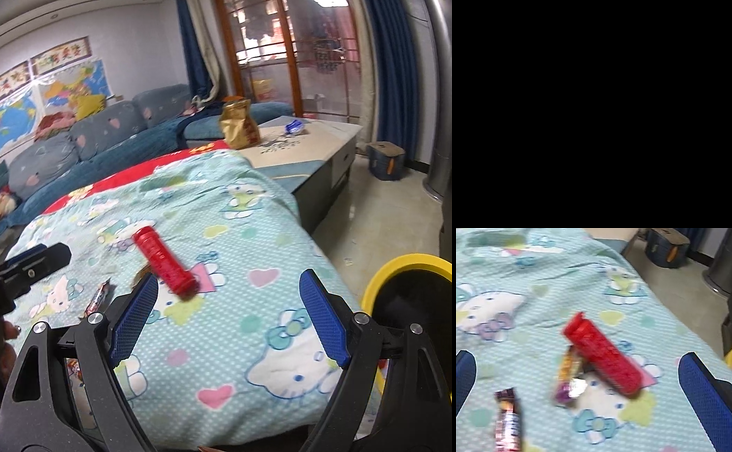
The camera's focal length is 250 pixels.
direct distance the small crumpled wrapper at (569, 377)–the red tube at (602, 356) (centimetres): 4
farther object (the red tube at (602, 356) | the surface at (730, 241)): surface at (730, 241)
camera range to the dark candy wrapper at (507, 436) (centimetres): 18
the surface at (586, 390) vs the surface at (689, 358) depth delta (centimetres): 14
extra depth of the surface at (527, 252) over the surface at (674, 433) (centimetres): 12
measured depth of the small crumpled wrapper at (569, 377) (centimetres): 24
